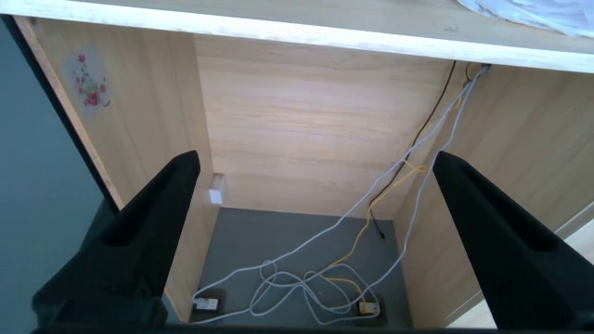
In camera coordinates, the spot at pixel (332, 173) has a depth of 1153 millimetres.
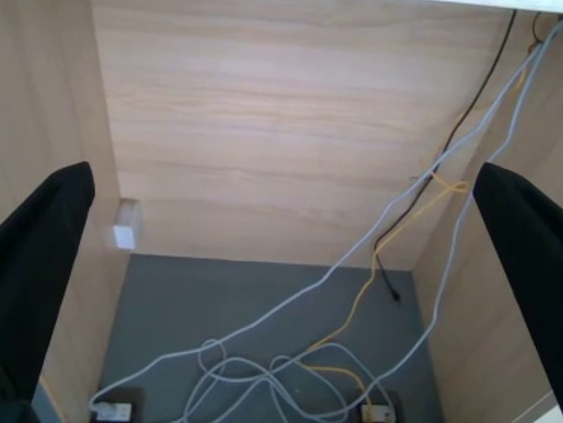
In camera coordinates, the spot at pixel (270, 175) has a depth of 1103 millimetres.
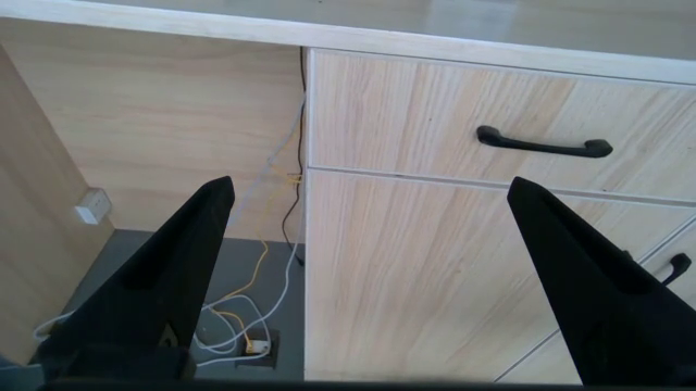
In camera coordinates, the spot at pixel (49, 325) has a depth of 1063 millimetres.
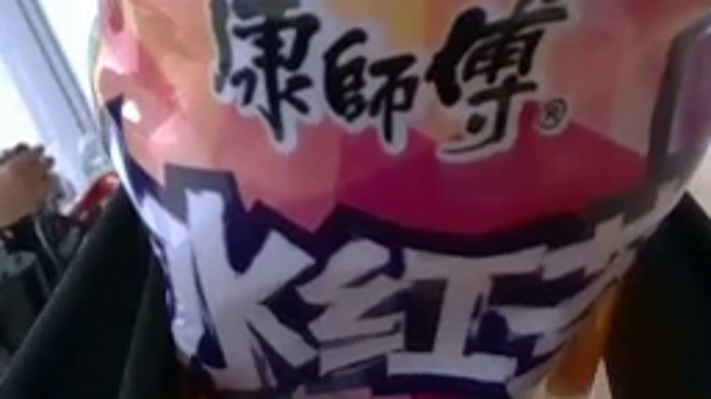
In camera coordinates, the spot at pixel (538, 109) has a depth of 69 millimetres.
